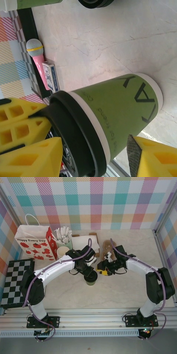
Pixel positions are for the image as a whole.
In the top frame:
(1) Give the horizontal offset in the image from the fingertips to the takeout coffee at pixel [124, 104].
Solution: Right 1.1 inches.
(2) how far is the takeout coffee at pixel [124, 104] in front of gripper along the direction its pointing
Solution: 1.8 inches.
